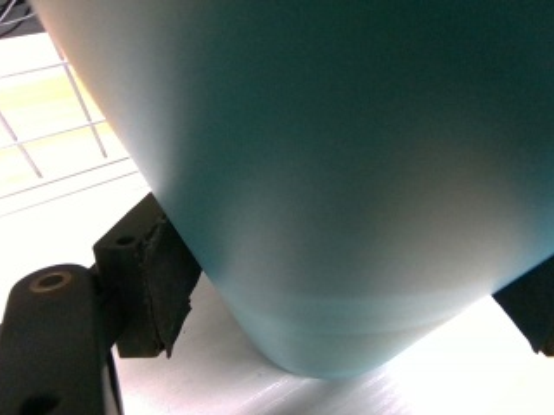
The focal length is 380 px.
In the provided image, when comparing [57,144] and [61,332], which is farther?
[57,144]

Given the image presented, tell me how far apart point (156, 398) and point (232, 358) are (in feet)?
0.095

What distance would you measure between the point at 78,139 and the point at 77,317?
0.175 metres

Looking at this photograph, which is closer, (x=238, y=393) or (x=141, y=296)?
(x=141, y=296)

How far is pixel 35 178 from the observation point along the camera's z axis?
0.641 feet

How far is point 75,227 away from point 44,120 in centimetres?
8.6

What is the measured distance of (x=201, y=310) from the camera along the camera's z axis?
15.9 cm

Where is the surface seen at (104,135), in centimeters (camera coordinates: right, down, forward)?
(-9.2, -3.9, 21.2)

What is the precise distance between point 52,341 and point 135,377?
96 millimetres

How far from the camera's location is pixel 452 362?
0.473ft

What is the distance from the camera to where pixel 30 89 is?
239 mm

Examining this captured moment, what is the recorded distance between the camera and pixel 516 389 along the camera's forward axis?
0.137 meters

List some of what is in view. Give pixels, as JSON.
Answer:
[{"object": "smooth teal cup", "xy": [360, 173]}]

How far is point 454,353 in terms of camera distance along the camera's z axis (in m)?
0.146

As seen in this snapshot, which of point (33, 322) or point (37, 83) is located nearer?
point (33, 322)

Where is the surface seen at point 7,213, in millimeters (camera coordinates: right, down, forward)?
(-118, 3, 177)

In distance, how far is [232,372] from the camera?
0.472ft

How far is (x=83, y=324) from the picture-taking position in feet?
0.200
